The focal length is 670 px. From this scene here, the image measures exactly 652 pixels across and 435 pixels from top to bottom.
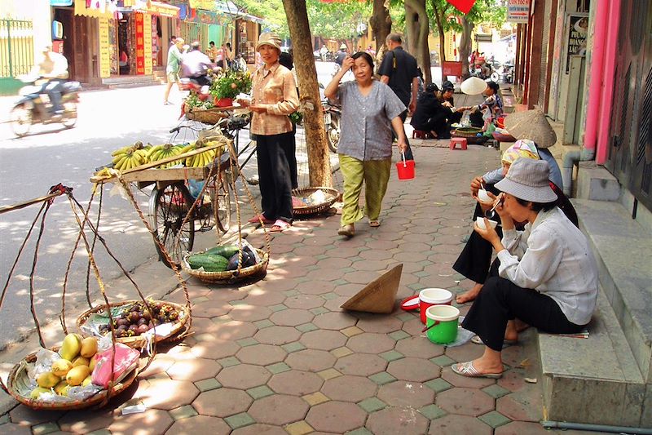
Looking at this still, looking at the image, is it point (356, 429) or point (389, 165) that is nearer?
point (356, 429)

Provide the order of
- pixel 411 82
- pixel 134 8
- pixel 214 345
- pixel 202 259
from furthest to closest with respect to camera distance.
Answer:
pixel 134 8 → pixel 411 82 → pixel 202 259 → pixel 214 345

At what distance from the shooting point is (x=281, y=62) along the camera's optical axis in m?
7.87

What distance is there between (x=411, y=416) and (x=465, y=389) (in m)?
0.40

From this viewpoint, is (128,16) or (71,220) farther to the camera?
(128,16)

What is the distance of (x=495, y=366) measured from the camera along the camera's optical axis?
142 inches

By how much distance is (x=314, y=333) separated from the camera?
4246 mm

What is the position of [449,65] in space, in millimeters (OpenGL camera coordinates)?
(4335, 5322, -23531)

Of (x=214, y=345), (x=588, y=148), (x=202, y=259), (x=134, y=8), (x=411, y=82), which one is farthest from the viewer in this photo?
(x=134, y=8)

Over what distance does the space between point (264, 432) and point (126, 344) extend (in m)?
1.07

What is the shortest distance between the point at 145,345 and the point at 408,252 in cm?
273

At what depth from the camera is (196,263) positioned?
516 centimetres

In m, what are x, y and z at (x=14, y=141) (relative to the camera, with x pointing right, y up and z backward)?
(-5.41, 1.32, -11.63)

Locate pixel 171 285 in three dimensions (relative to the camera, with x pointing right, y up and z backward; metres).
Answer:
(-1.18, -0.52, -5.13)

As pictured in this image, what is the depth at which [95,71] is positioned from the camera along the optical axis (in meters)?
25.3

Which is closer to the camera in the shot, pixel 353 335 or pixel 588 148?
pixel 353 335

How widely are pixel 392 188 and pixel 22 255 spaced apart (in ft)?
14.7

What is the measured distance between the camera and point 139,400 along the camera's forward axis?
346 centimetres

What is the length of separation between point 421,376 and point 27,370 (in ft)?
6.93

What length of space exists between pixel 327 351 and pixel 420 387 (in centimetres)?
67

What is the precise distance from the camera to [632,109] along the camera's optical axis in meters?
5.18

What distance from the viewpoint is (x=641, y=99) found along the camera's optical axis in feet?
16.1

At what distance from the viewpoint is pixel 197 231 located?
6367mm
